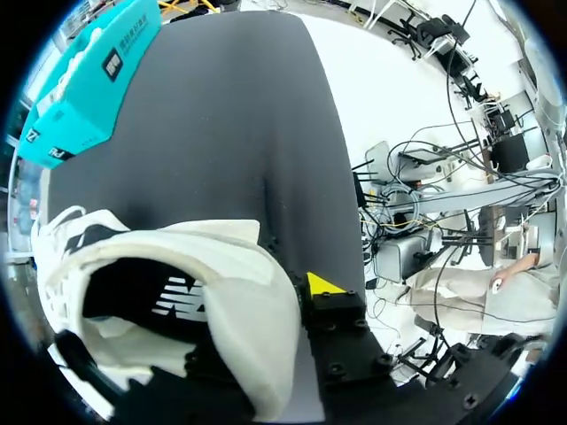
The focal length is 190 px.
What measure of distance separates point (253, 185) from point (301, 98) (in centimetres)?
17.1

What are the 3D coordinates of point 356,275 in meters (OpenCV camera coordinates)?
(0.106, 0.111, 0.270)

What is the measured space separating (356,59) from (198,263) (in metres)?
2.02

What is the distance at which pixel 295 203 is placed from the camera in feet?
0.85

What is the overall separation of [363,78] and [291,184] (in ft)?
5.37

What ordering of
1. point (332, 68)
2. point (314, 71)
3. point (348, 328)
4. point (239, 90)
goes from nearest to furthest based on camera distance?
point (348, 328)
point (239, 90)
point (314, 71)
point (332, 68)

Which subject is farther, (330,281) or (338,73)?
(338,73)

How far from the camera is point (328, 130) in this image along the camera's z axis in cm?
28.1

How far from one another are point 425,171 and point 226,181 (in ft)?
3.77

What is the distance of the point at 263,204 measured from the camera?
24.8cm

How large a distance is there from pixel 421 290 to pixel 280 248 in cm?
129.9

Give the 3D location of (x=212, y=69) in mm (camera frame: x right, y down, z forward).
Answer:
(-141, -248, 248)

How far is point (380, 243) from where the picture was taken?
3.097 ft

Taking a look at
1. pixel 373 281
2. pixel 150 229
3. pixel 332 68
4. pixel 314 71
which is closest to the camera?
pixel 150 229

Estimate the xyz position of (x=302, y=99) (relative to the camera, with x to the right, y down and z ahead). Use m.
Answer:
(0.021, -0.180, 0.278)

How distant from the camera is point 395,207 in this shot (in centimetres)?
94.8

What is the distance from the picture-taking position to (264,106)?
261 mm

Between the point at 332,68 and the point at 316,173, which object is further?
the point at 332,68

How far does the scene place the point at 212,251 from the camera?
0.256ft

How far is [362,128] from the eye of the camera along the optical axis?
46.74 inches

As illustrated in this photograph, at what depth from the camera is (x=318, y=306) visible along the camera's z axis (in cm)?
7.5

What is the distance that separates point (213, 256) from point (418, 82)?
270.5cm
